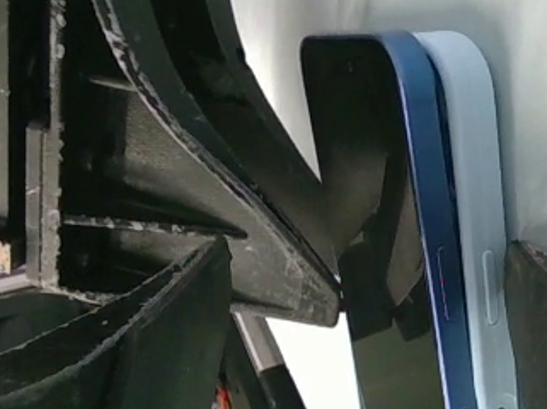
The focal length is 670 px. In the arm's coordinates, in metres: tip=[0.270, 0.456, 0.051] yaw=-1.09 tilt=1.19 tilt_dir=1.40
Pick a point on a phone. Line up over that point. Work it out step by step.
Phone: pixel (370, 84)
Going straight down, the gripper lands at: (403, 242)
Error right in the image ≈ -0.010 m
Error up in the image ≈ 0.036 m
Image right, in the arm's axes = (cos(yaw), sin(yaw)) = (cos(-1.09), sin(-1.09)) = (0.462, -0.887)
Image up, in the arm's axes = (-sin(yaw), cos(yaw)) = (0.887, 0.462)
Move = error right × image right + error up × image up = -0.010 × (0.462, -0.887) + 0.036 × (0.887, 0.462) = (0.027, 0.026) m
Goal = tip + move = (0.270, 0.456) + (0.027, 0.026) = (0.297, 0.482) m
Distance to move = √(0.027² + 0.026²) = 0.037 m
Lined up before moving (within 0.02 m)? 0.037 ≥ 0.02, so no
